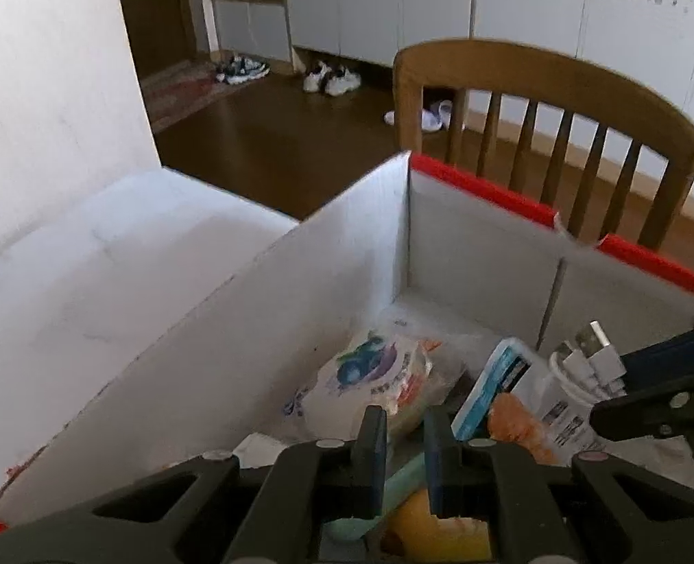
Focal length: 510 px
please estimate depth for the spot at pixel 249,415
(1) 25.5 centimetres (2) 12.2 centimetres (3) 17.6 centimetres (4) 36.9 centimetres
1
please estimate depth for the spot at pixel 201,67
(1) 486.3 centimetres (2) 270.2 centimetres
2
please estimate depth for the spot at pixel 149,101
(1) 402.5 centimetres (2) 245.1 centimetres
2
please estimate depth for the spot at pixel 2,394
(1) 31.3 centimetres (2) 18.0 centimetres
1
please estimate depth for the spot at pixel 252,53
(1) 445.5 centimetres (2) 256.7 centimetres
2
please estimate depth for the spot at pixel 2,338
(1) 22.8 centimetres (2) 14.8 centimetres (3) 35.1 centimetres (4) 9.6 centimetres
3
